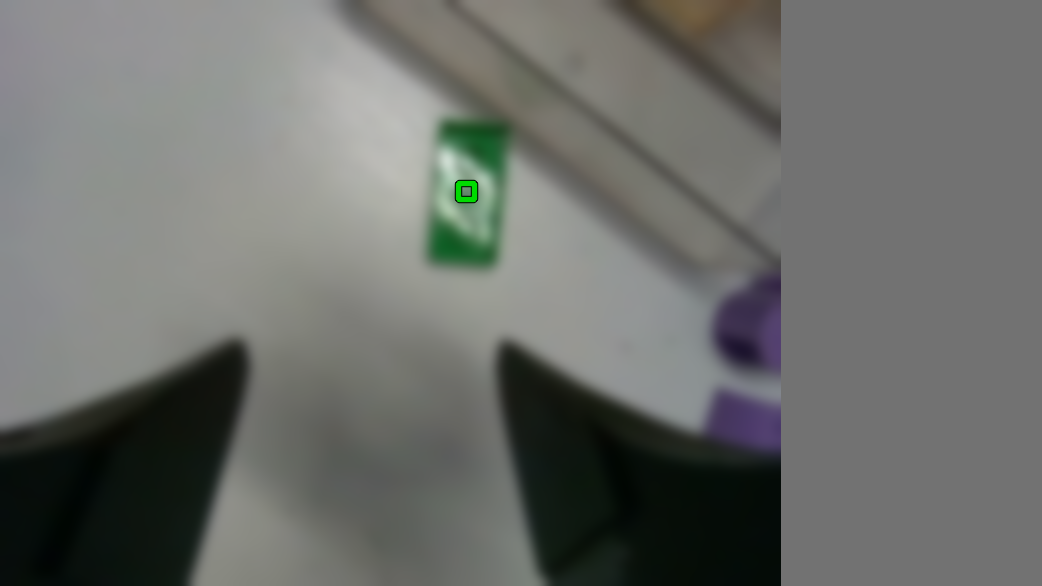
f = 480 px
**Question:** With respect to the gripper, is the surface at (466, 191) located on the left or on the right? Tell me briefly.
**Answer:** Right, as far as I can tell.

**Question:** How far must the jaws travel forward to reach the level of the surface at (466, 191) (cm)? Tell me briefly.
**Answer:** 9.9 centimeters in the pointing direction.

